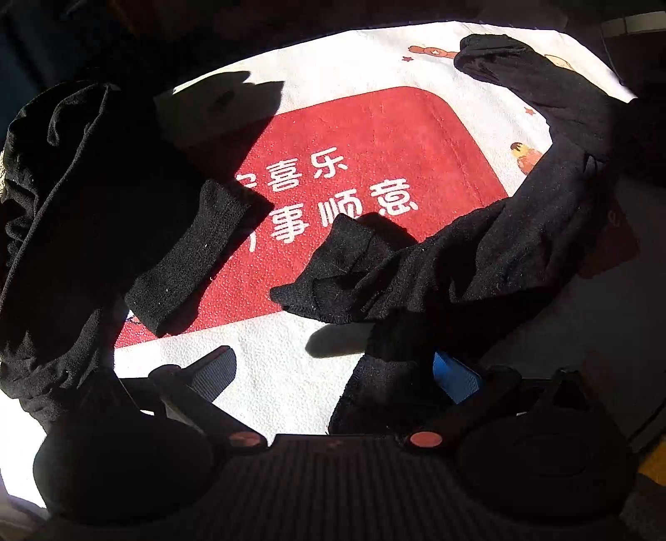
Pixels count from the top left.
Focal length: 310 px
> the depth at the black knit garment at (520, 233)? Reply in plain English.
It's about 163 mm away.
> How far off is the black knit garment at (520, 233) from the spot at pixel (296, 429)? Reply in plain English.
Close to 175 mm.
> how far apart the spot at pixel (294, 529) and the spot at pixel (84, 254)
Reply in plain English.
About 232 mm apart.
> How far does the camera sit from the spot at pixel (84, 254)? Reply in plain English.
174 mm or so.
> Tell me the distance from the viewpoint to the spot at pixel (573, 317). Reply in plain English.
Depth: 151 mm.
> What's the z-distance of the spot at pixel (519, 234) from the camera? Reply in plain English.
The depth is 164 mm.
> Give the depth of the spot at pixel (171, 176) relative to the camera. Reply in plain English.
About 222 mm from the camera.
